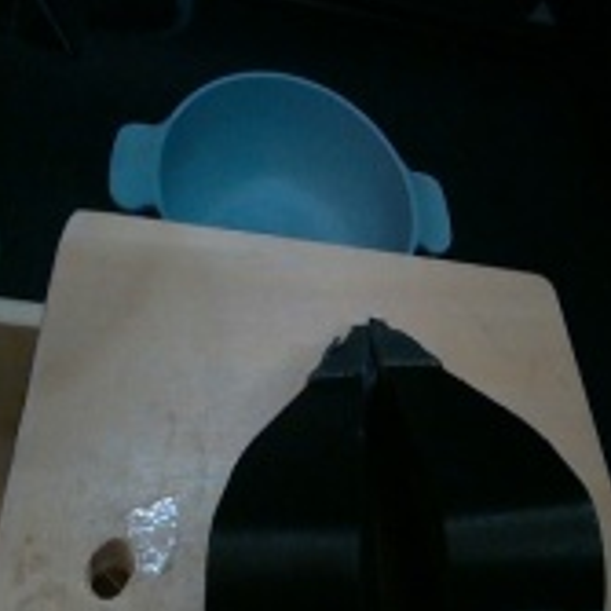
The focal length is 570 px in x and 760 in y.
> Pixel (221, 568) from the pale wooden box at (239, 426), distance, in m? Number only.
0.074
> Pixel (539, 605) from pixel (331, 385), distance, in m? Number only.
0.048
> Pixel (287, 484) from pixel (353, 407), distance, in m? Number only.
0.024
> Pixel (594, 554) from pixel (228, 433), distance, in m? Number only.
0.093
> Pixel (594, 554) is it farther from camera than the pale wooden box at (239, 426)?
No
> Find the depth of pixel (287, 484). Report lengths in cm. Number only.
8.1
